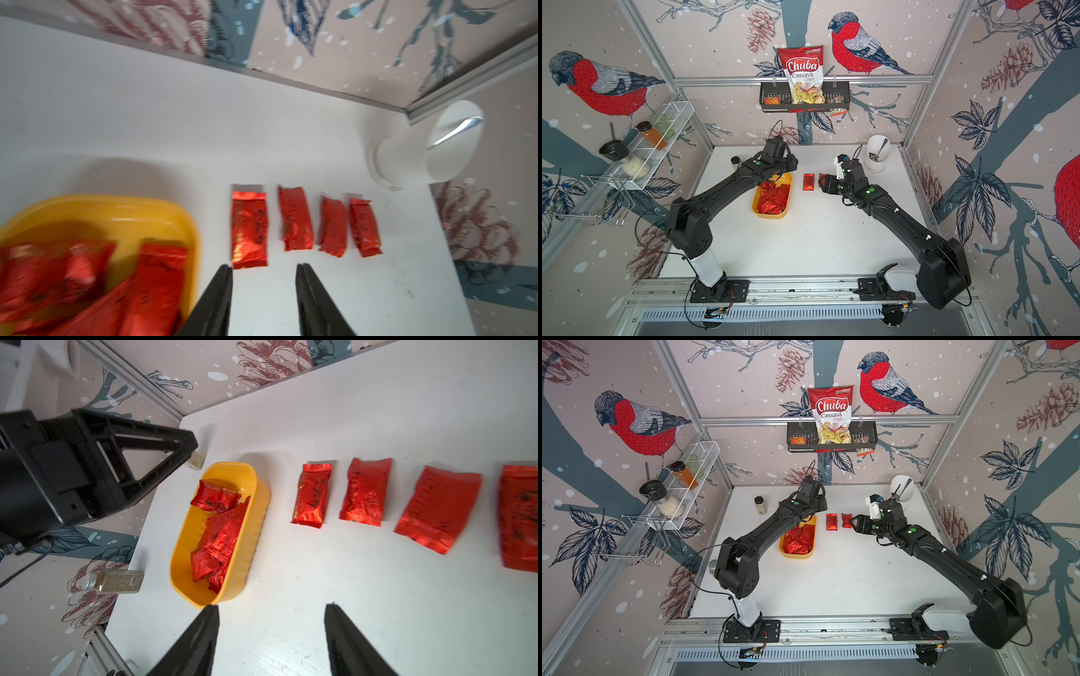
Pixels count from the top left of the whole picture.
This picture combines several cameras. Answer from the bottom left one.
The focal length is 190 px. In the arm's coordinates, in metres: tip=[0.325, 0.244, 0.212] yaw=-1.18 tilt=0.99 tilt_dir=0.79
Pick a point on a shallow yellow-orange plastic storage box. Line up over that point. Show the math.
Shallow yellow-orange plastic storage box: pixel (261, 503)
Where the gripper would land: (347, 602)
Error right in the picture ~ -0.118 m
Error up in the picture ~ 0.150 m
Picture right, in the arm's axes = (cos(yaw), sin(yaw)) = (cos(-1.18), sin(-1.18)) = (0.381, -0.925)
Picture up, in the arm's axes = (-sin(yaw), cos(yaw)) = (0.925, 0.381)
Move = error right * picture right + error up * picture up = -0.118 * (0.381, -0.925) + 0.150 * (0.925, 0.381) = (0.094, 0.166) m
New position = tip + move = (0.325, 0.244) + (0.094, 0.166) = (0.419, 0.410) m
Distance to move = sqrt(0.094**2 + 0.166**2) = 0.191 m
Lined up before moving (within 0.02 m)? 0.191 >= 0.02, so no
